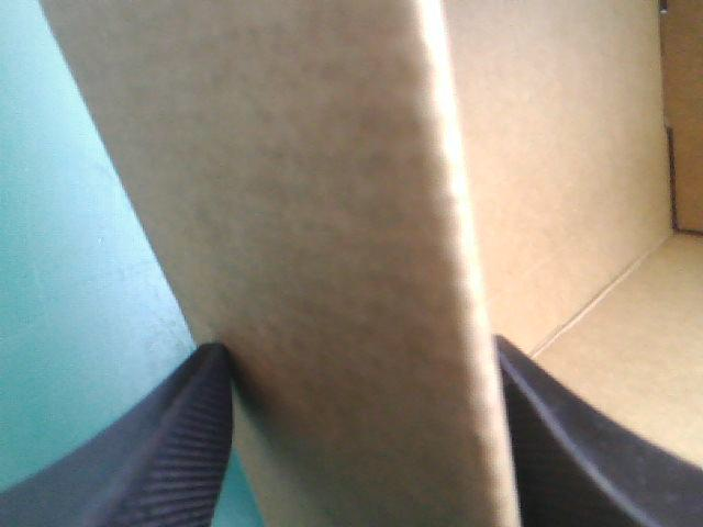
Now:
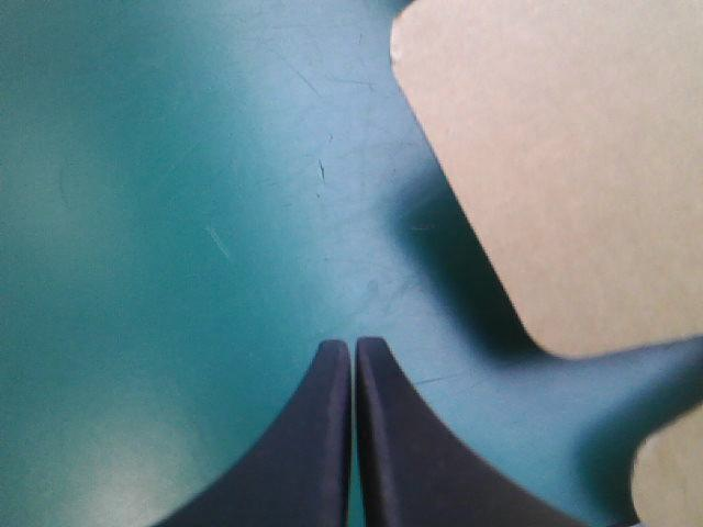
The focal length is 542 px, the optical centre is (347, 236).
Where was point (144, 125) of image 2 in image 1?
out of view
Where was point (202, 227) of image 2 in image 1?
out of view
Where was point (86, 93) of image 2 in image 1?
out of view
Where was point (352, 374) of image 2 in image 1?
on the gripper
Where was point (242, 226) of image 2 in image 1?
out of view
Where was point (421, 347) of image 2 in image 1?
out of view
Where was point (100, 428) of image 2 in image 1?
out of view
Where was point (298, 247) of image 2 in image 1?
out of view
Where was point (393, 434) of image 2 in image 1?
on the gripper
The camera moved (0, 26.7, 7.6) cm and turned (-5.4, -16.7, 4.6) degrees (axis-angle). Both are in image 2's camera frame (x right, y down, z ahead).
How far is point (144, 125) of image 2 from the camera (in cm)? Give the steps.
Same point in image 1: out of view, so can't triangulate
Depth by eye ≈ 24.1 cm
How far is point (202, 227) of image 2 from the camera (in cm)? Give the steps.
Same point in image 1: out of view, so can't triangulate
Depth by eye ≈ 22.7 cm
